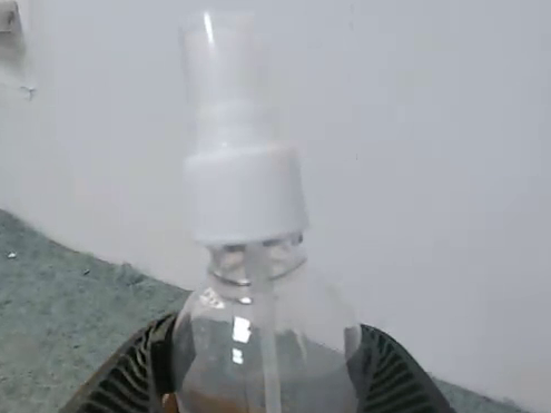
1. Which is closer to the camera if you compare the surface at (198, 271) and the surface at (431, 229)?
the surface at (431, 229)
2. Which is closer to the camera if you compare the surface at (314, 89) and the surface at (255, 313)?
the surface at (255, 313)
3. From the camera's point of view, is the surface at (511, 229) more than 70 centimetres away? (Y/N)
N
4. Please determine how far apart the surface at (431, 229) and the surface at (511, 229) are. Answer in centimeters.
6 centimetres
